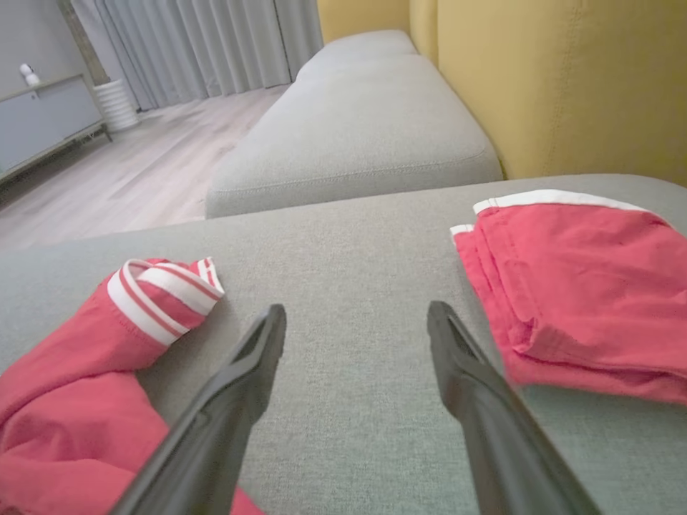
Checking: how far is the surface at (x=383, y=153) from my camera right now?
A: 181.6 cm B: 107.1 cm C: 307.9 cm D: 63.2 cm
D: 63.2 cm

Measure how far the surface at (x=318, y=309) and the surface at (x=197, y=95) are from each other.
A: 2630.4 cm B: 1417.9 cm C: 764.3 cm D: 412.0 cm
D: 412.0 cm

So how far away from us is the surface at (x=197, y=95) in this picture?
A: 1333.1 cm B: 2517.1 cm C: 373.9 cm D: 706.0 cm
C: 373.9 cm

